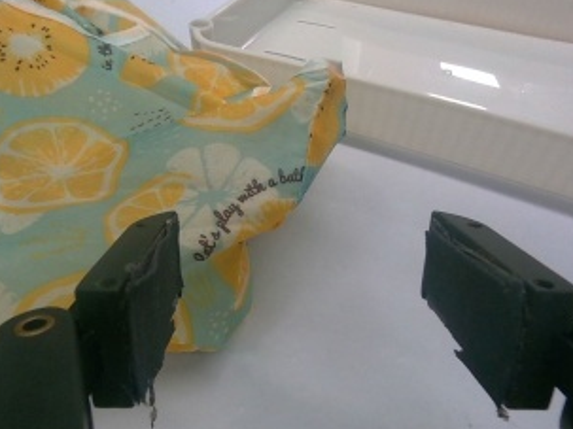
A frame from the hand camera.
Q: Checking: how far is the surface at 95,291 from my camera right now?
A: Approx. 6.4 centimetres.
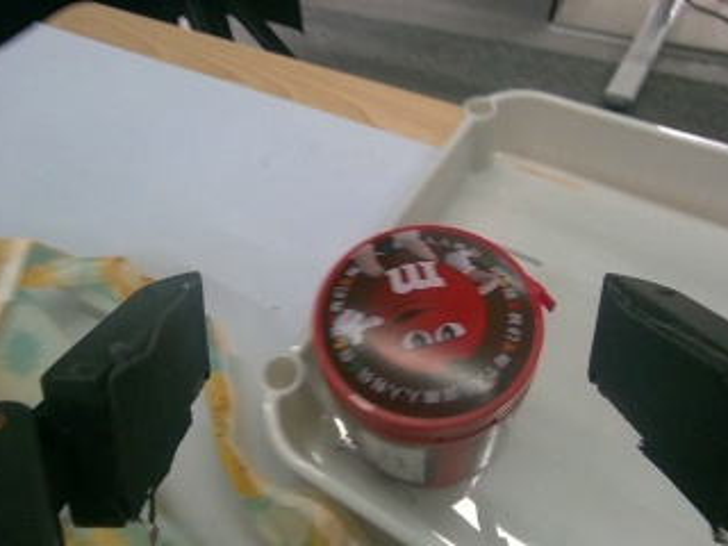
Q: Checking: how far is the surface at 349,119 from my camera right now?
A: Approx. 31.9 centimetres.
